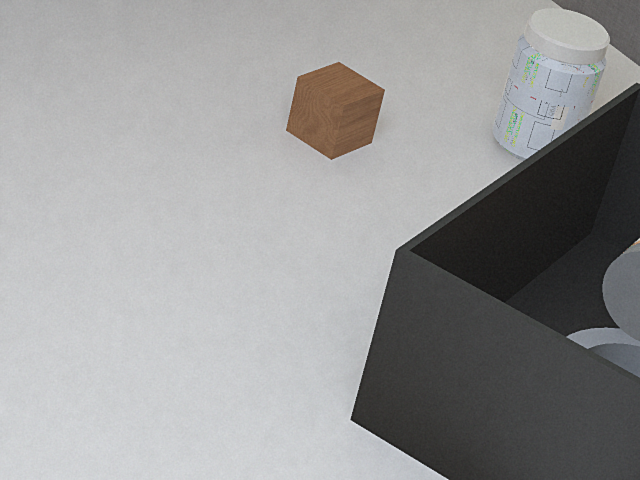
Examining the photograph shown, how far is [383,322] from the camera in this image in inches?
37.91

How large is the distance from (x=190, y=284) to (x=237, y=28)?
35.1cm

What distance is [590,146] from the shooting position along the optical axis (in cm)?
112.5

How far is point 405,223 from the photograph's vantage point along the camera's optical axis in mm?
1189

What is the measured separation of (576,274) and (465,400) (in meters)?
0.249

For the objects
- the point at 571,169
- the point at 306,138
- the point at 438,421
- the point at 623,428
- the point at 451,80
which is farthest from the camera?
the point at 451,80

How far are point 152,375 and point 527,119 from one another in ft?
1.301

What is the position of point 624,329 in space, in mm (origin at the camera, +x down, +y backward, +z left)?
(53, -1039, -180)

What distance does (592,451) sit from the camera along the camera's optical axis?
914mm

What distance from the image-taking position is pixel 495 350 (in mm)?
926

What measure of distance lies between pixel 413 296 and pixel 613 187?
300 millimetres

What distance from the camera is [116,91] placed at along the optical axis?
4.128 feet

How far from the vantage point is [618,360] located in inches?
40.86

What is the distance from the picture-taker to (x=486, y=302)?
91.7 cm

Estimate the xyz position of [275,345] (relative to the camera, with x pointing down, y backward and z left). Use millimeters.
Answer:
(63, -1048, 27)

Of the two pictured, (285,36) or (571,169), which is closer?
(571,169)

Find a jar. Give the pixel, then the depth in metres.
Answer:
(550, 80), 1.246 metres

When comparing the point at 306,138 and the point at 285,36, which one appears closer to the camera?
the point at 306,138
